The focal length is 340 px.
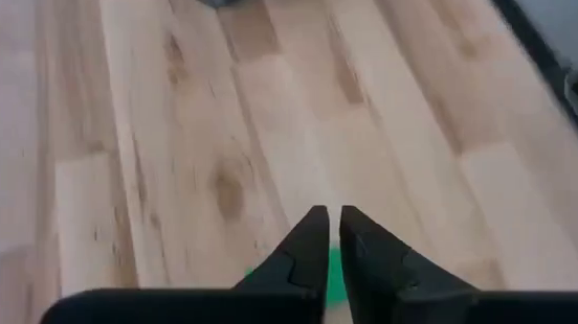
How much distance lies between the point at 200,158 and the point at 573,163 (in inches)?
10.15

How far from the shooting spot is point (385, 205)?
0.714 ft

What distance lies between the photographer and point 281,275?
0.063 m

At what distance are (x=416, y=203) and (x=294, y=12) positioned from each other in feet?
0.593

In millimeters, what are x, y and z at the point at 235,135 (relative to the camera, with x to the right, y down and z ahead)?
(-37, -19, 239)

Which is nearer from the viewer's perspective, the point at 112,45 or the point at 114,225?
the point at 114,225

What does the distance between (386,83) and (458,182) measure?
0.088 metres

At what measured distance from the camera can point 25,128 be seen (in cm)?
24.7

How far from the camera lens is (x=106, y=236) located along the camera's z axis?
0.216m

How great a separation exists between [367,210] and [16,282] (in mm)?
218

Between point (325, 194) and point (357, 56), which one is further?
point (357, 56)

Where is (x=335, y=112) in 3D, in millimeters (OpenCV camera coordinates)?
(34, -36, 244)

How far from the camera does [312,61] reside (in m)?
0.261

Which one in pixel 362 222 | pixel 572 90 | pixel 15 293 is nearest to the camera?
pixel 362 222

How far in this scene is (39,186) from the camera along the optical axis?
230 millimetres

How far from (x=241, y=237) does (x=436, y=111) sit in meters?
0.163

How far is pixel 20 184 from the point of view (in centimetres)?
23.1

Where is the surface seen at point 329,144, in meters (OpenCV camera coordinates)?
(0.028, -0.012, 0.234)

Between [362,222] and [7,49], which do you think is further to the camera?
[7,49]

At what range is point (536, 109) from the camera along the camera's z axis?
240mm

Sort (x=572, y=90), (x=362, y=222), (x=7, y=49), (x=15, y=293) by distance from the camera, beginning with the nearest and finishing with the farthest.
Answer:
(x=362, y=222)
(x=15, y=293)
(x=572, y=90)
(x=7, y=49)

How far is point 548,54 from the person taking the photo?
0.841ft

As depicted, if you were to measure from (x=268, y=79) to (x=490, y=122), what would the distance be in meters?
0.165
